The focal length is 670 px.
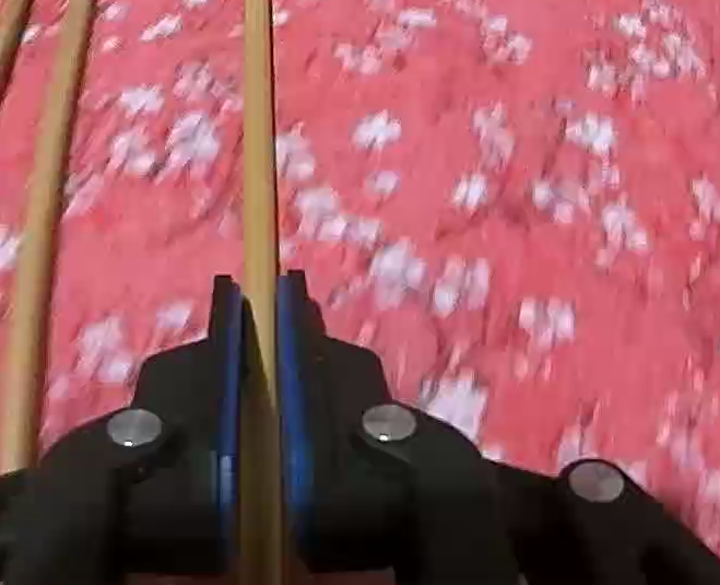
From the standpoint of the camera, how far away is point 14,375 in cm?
12.1

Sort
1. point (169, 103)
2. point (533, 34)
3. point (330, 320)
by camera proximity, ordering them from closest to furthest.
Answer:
point (330, 320), point (169, 103), point (533, 34)

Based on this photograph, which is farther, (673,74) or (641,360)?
(673,74)

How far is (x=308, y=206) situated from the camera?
146 mm

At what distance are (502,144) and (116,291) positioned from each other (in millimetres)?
95

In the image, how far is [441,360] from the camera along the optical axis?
0.436 ft

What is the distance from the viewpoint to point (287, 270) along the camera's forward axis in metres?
0.125

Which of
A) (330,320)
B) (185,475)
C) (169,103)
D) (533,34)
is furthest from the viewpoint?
(533,34)

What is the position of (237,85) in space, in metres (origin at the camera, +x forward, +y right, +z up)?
(0.159, -0.030, 0.051)

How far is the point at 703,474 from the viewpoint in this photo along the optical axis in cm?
12.5

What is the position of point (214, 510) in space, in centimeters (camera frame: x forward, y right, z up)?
(6.9, -1.5, -2.4)

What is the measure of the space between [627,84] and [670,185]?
0.111ft

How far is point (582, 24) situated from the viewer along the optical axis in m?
0.181

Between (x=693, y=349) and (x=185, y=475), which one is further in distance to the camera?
(x=693, y=349)

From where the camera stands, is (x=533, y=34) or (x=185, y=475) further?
(x=533, y=34)

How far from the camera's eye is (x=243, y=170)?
0.483 feet

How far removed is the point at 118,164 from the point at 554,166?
0.340 feet

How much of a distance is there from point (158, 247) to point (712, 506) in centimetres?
13.0

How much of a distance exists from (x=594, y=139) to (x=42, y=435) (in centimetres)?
14.3

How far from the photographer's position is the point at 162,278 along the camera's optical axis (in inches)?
5.33

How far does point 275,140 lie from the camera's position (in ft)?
0.502

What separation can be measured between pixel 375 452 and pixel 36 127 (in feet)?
0.404

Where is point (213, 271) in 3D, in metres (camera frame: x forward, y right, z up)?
(0.137, -0.030, 0.004)
